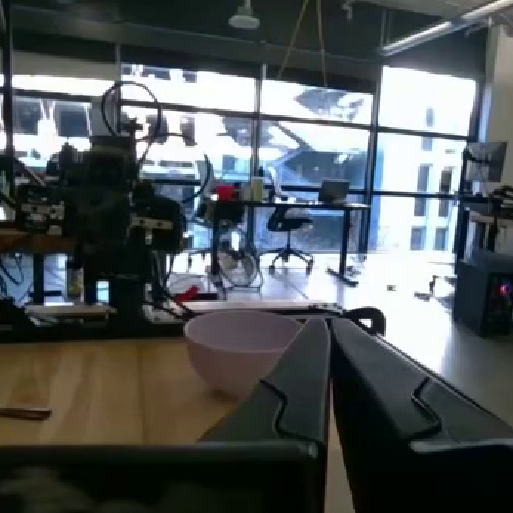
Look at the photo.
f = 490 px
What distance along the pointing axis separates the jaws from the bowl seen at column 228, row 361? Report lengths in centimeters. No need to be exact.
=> ~36cm
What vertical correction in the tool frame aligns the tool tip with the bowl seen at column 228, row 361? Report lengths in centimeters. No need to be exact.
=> 23cm down
